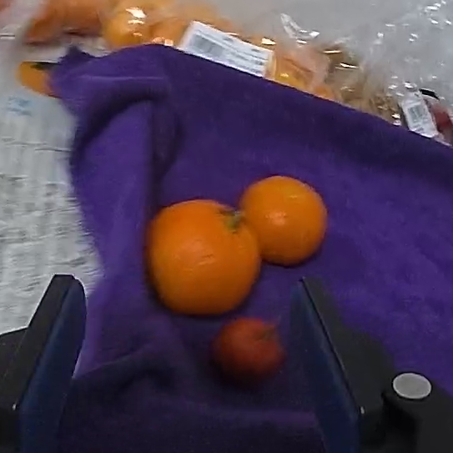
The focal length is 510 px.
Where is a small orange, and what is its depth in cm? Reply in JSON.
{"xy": [202, 250], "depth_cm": 17.2}
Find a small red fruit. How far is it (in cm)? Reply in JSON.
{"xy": [248, 352], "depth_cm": 16.3}
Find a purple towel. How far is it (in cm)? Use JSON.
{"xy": [434, 243], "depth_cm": 28.7}
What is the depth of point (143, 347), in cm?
13.1
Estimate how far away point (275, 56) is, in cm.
33.5
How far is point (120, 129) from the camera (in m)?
0.21
